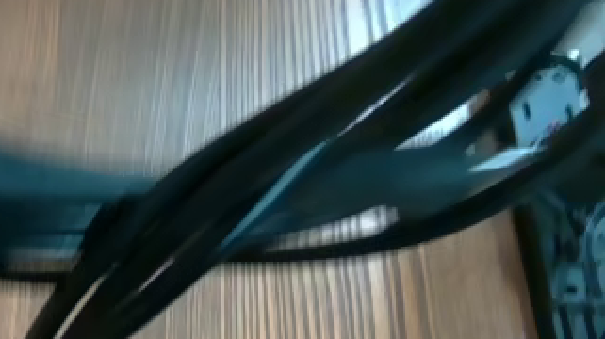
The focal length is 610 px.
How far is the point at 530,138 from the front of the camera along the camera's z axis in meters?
0.491

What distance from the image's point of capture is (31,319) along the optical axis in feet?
1.167

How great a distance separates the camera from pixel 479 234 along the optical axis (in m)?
0.469

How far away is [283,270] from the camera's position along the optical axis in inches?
16.20

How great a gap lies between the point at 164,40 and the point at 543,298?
0.336 m

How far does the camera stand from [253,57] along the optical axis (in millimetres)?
477

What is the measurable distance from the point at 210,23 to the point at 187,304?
0.722 feet

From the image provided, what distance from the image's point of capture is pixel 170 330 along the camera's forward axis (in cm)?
37.5

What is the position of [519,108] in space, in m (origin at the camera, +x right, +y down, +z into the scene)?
(0.169, -0.047, 0.495)

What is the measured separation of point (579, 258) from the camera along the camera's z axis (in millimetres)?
451

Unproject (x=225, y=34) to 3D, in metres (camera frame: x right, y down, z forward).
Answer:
(-0.061, -0.103, 0.478)

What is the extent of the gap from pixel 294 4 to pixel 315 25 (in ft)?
0.080

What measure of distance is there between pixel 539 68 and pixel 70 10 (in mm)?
371

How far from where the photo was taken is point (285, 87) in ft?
1.553

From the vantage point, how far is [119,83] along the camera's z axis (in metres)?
0.437

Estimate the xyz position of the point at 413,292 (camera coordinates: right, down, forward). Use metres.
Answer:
(0.077, 0.087, 0.432)

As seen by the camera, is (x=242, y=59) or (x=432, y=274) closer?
(x=432, y=274)

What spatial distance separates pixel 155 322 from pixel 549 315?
0.899 ft

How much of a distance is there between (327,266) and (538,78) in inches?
9.51
